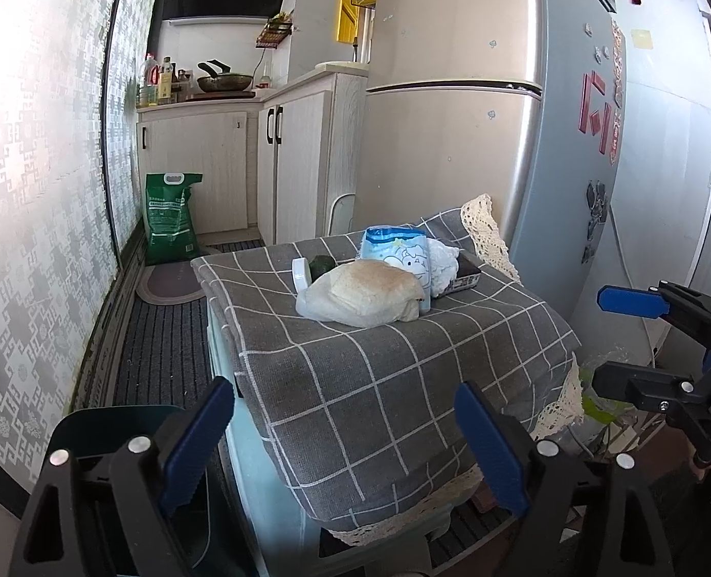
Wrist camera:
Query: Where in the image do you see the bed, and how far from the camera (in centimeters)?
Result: not in the image
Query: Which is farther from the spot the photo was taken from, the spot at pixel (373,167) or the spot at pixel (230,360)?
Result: the spot at pixel (373,167)
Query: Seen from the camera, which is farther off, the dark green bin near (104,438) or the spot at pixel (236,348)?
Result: the dark green bin near (104,438)
